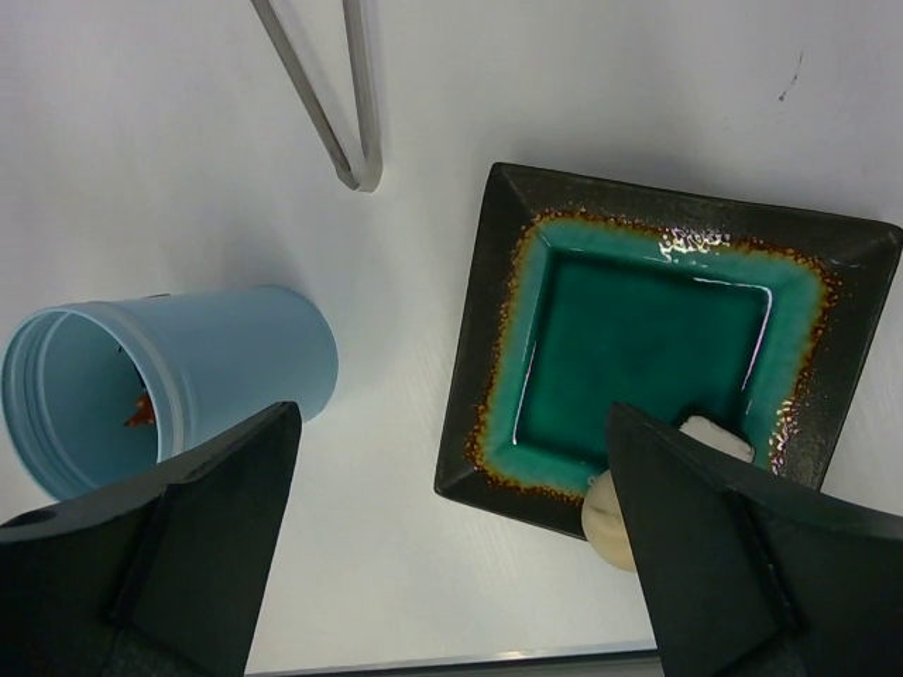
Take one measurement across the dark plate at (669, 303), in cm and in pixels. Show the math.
Real size ≈ 20.7 cm
Edge pixels: (460, 337), (850, 397)
Size in pixels = √((850 − 460)² + (397 − 337)²) = 395 px
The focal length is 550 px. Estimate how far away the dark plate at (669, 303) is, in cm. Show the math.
Depth = focal length × real size ÷ size in pixels = 550 × 20.7 ÷ 395 = 28.8 cm
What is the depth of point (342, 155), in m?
0.36
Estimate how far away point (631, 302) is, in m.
0.31
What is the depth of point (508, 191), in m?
0.31
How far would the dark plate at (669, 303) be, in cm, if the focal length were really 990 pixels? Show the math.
Depth = focal length × real size ÷ size in pixels = 990 × 20.7 ÷ 395 = 51.9 cm
